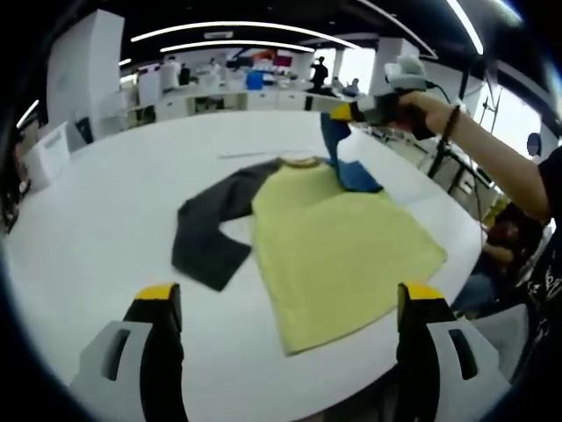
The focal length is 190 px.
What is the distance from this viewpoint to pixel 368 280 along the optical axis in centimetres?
24.5

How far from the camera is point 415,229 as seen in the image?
345 mm

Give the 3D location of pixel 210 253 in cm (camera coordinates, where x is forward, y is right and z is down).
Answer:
(25.1, -11.4, 6.7)

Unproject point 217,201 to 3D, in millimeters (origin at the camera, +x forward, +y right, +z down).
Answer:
(333, -132, -11)

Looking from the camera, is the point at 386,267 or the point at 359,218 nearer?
the point at 386,267

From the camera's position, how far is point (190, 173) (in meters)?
0.411

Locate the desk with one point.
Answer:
[97, 220]

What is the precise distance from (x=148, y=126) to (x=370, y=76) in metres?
5.171

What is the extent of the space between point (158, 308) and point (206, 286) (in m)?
0.166

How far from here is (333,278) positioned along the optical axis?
0.245 metres

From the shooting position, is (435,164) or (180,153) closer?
(180,153)

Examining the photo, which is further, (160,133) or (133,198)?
(160,133)

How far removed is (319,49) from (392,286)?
6.781 metres

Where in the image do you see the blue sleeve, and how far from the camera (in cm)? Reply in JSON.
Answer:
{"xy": [356, 177], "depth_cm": 47.2}

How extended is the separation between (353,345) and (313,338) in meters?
0.053

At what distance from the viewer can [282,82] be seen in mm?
4329

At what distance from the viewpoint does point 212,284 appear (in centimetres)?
21.8

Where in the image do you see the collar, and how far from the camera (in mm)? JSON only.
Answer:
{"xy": [301, 161], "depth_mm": 494}

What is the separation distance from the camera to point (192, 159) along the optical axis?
0.468 metres

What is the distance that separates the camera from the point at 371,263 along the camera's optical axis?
0.269m

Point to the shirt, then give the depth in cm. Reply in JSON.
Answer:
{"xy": [342, 242], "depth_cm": 29.8}
